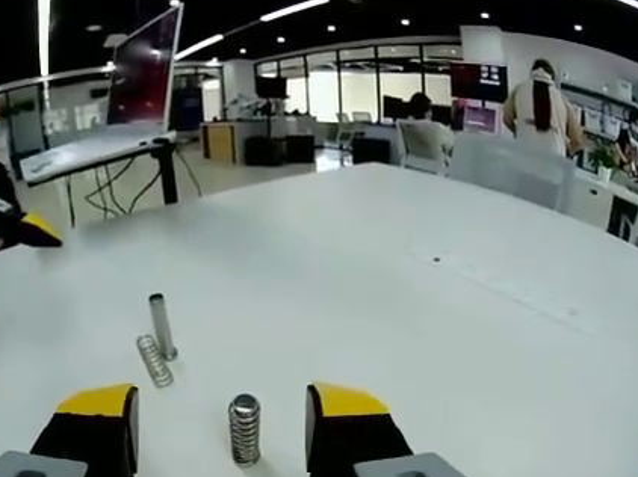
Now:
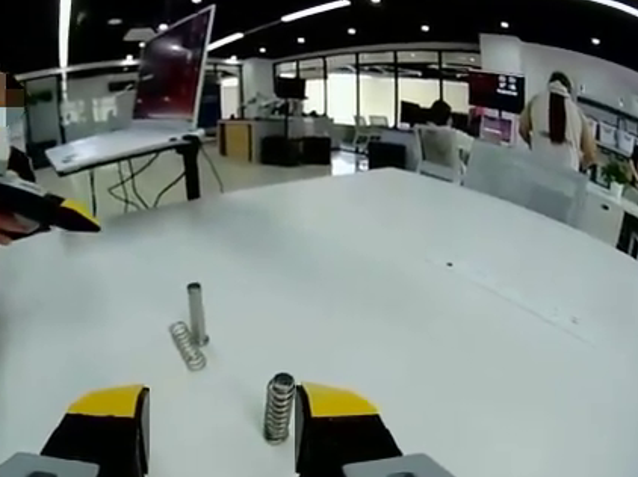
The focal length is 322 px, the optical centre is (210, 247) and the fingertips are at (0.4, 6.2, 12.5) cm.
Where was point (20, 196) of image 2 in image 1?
out of view
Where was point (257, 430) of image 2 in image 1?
[227, 452]
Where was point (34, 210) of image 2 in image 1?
out of view
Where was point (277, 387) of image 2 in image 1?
[239, 410]
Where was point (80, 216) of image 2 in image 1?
[41, 231]
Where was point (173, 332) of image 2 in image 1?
[140, 346]
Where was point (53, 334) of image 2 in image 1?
[23, 349]
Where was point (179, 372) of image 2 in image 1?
[148, 386]
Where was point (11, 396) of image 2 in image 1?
out of view
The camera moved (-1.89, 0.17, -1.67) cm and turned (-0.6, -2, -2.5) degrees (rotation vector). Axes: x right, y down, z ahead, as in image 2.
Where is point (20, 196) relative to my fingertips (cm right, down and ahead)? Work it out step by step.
Same point in image 1: out of view, so can't triangulate
Depth ≈ 26.7 cm
Right of the camera ≈ -18.3 cm
Down from the camera ≈ -4.9 cm
From the fingertips = (right, down, depth) − fingertips = (-18.3, -4.9, 26.7) − (0.4, 6.2, 12.5) = (-18.7, -11.1, 14.2) cm
Would the fingertips close on that exact spot? no
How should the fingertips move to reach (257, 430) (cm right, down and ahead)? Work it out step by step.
Same point in image 1: (227, 452)
Lens distortion: too large to triangulate
Depth ≈ 18.6 cm
Right of the camera ≈ 3.1 cm
Down from the camera ≈ 12.2 cm
From the fingertips = (right, down, depth) − fingertips = (3.1, 12.2, 18.6) − (0.4, 6.2, 12.5) = (2.7, 6.0, 6.1) cm
Would the fingertips close on that exact spot? no
